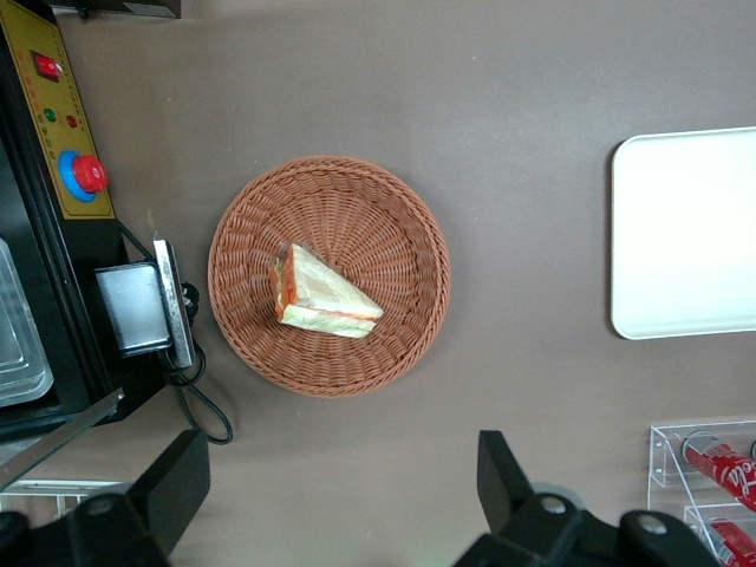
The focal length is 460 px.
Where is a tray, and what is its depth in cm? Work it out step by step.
Position in the image: (685, 236)
Edge pixels: (682, 132), (682, 336)
Size in pixels = 336 - 132 = 204 px
True size ≈ 26.5 cm
Depth = focal length * true size / size in pixels = 460 * 26.5 / 204 = 59.8 cm
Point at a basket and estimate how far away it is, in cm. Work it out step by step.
Position in the image: (390, 225)
Edge pixels: (208, 277), (450, 277)
Size in pixels = 450 - 208 = 242 px
True size ≈ 29.1 cm
Depth = focal length * true size / size in pixels = 460 * 29.1 / 242 = 55.3 cm
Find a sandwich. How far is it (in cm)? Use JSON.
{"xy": [325, 295], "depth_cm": 50.9}
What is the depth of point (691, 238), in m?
0.60
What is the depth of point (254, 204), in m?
0.55
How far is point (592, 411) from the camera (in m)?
0.64
